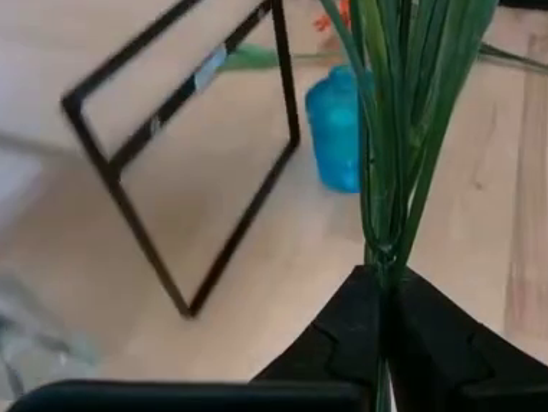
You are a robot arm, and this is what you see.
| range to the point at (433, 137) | 91 millimeters |
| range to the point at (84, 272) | 375 millimeters |
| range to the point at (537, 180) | 384 millimeters |
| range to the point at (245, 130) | 473 millimeters |
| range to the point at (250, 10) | 322 millimeters |
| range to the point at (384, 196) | 96 millimeters |
